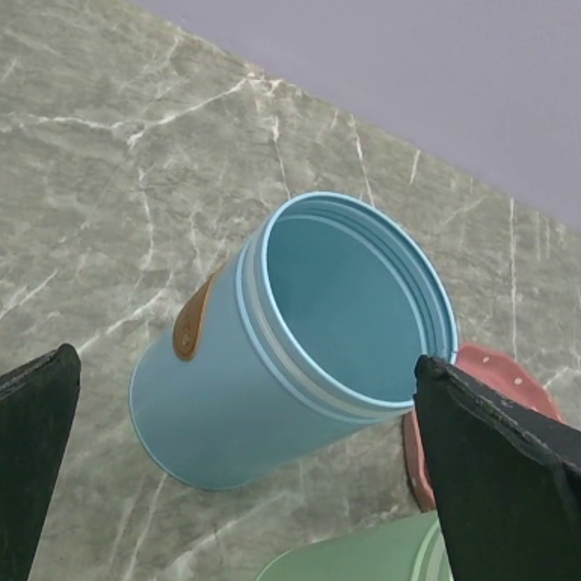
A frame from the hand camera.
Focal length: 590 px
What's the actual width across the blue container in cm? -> 9.2 centimetres
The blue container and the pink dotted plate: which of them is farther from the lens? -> the pink dotted plate
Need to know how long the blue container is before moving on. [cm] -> 18.1 centimetres
